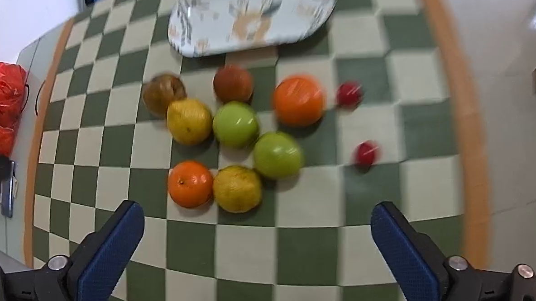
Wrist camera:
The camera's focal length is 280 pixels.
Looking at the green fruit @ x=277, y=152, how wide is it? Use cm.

roughly 6.0 cm

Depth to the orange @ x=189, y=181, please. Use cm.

roughly 36.2 cm

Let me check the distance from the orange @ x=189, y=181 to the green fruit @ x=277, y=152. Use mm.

roughly 125 mm

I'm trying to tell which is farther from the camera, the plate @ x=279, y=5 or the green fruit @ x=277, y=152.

the plate

